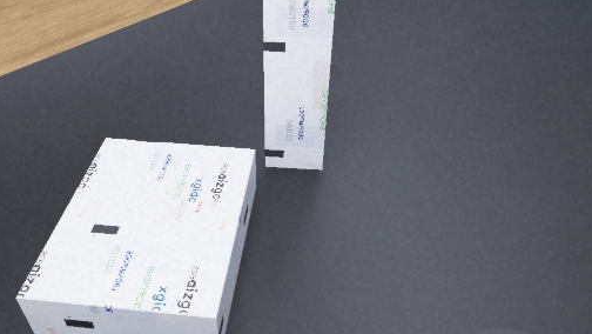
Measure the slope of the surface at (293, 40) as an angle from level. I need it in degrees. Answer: 90
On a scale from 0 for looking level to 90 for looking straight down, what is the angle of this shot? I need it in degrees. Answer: 41
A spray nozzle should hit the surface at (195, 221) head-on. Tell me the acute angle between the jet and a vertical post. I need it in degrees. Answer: 0
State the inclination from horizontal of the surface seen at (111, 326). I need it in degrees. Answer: 90
